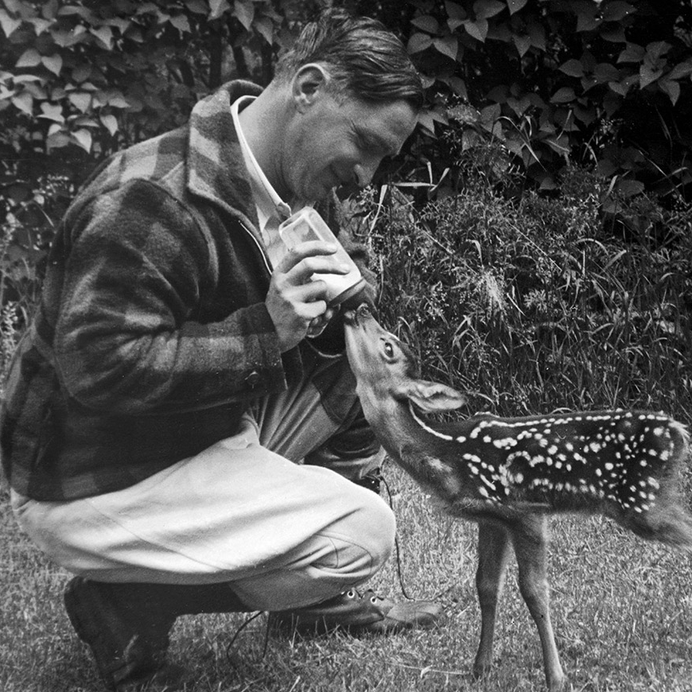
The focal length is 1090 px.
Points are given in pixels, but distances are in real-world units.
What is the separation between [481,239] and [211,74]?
96 cm

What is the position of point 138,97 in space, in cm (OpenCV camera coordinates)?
(-62, -74, 325)

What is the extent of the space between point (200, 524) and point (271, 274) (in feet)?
2.01

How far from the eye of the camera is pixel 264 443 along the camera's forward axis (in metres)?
2.85

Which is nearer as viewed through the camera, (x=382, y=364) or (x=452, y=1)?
(x=382, y=364)

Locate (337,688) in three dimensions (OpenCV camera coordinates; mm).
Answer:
(-20, 835, 2670)

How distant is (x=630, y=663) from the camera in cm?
269

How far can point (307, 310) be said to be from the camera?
98.3 inches

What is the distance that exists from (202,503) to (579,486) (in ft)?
3.00

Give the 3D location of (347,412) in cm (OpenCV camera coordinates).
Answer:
(1, 18, 294)

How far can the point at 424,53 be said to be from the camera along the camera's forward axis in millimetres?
3413

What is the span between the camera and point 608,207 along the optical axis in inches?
128

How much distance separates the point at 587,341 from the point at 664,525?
0.69 meters

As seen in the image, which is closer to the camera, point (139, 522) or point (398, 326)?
point (139, 522)

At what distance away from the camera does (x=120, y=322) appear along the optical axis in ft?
7.76

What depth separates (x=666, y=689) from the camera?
8.35 ft

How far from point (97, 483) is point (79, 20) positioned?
142 cm

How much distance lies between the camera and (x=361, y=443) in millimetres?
3024

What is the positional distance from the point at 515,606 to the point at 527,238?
1.06 meters

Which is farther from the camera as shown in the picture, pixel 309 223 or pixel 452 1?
pixel 452 1

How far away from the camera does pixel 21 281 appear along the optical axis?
3.58 metres
